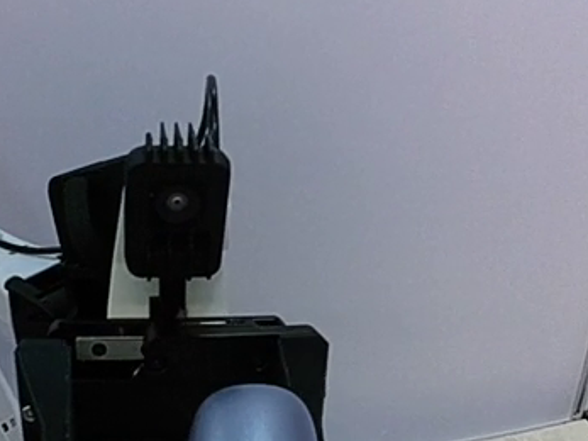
**The surface at (399, 402) nearer to the lens than the surface at (48, 111)?
(A) Yes
(B) No**
(B)

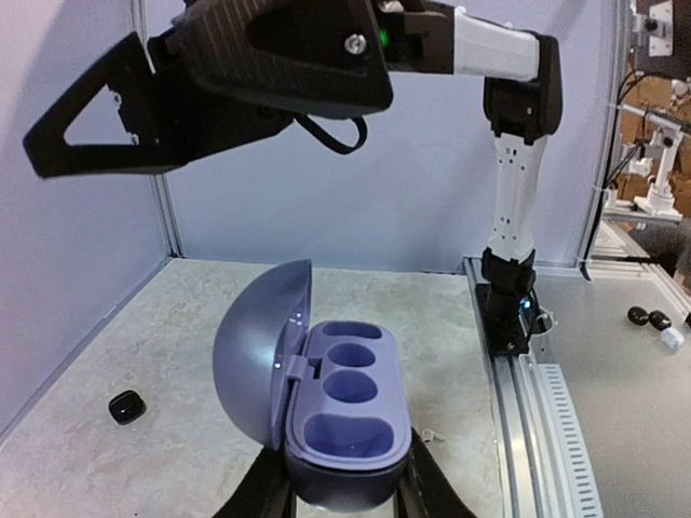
**The surface at (522, 403) nearer to the lens than the surface at (338, 376)?
(A) Yes
(B) No**
(B)

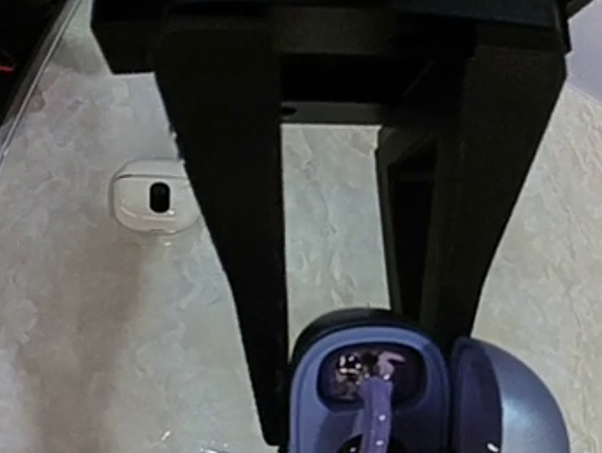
**The surface at (555, 254) nearer to the lens than the surface at (349, 360)?
(A) No
(B) Yes**
(A)

